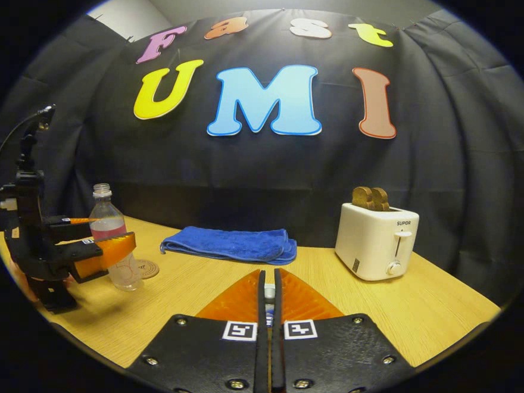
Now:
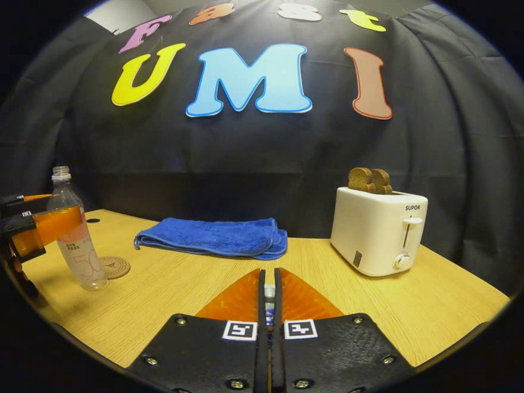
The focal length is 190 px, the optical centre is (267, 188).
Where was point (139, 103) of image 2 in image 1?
[162, 118]
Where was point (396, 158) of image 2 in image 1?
[398, 175]
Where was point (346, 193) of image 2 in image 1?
[349, 209]
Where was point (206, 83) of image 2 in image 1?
[225, 103]
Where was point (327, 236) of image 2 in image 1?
[332, 245]
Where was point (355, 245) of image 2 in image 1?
[355, 254]
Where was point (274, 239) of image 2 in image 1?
[285, 247]
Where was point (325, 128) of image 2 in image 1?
[333, 147]
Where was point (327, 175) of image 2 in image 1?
[334, 191]
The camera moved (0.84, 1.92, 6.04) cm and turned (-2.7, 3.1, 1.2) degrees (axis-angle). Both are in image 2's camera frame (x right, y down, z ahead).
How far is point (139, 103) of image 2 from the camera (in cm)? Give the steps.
Same point in image 1: (162, 118)
Lens distortion: too large to triangulate
Depth ~ 45.1 cm
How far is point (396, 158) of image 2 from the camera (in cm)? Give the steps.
Same point in image 1: (398, 175)
Lens distortion: too large to triangulate
Depth ~ 44.8 cm
